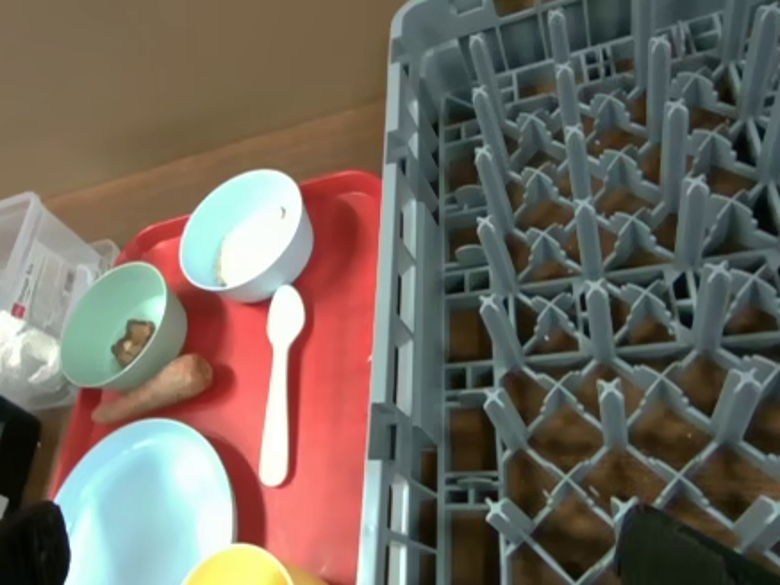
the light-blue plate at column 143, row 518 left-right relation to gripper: left
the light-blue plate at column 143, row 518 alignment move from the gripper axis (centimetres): left: 15; down: 25
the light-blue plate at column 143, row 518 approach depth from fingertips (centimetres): 27
